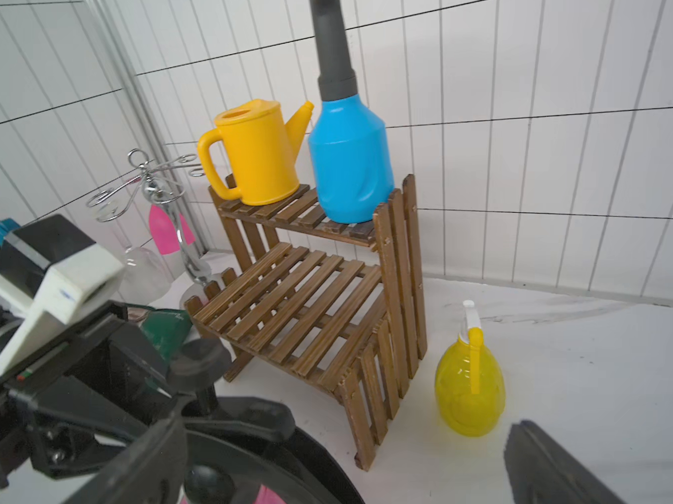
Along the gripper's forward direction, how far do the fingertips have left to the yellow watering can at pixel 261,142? The yellow watering can at pixel 261,142: 0.403 m.
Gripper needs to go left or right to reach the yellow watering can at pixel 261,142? I'm going with left.
